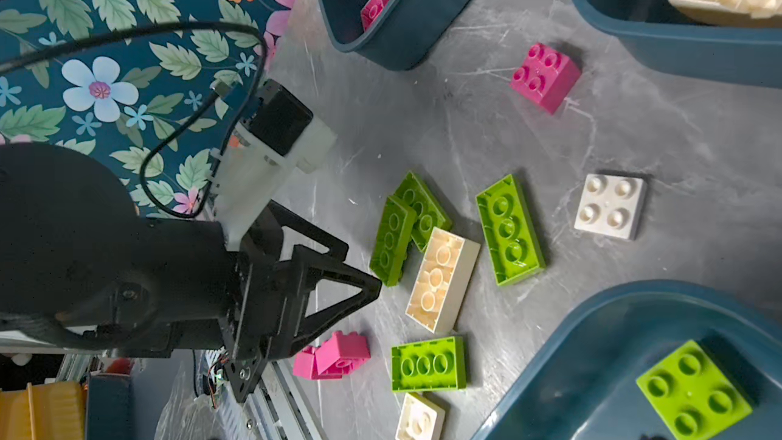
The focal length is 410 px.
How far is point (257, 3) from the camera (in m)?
0.682
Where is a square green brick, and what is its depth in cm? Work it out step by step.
Location: (695, 394)
Edge pixels: (661, 418), (723, 374)
Apparent size = √((723 − 661)² + (418 − 374)²) = 76 px
True size ≈ 3.1 cm
Depth = focal length × true size / apparent size = 410 × 3.1 / 76 = 16.7 cm
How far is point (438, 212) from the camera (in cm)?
30.9
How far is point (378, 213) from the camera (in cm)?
37.9
